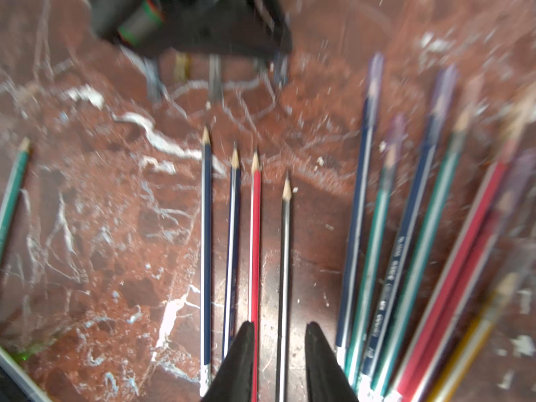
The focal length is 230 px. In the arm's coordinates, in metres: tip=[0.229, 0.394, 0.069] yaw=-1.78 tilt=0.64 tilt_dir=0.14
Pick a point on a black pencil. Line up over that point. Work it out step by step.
Black pencil: pixel (285, 264)
Spot straight below the gripper: (301, 296)
Offset right in the picture ~ -0.010 m
Offset up in the picture ~ 0.019 m
Picture right, in the arm's axes = (cos(yaw), sin(yaw)) = (cos(-1.78), sin(-1.78)) = (-0.208, -0.978)
Picture up, in the arm's axes = (-sin(yaw), cos(yaw)) = (0.978, -0.208)
Move = offset right * picture right + offset up * picture up = -0.010 * (-0.208, -0.978) + 0.019 * (0.978, -0.208) = (0.021, 0.006) m
Goal = tip + move = (0.229, 0.394) + (0.021, 0.006) = (0.250, 0.400) m
Distance to move = sqrt(0.021**2 + 0.006**2) = 0.022 m
Lined up already (within 0.02 m)? 0.022 >= 0.02, so no
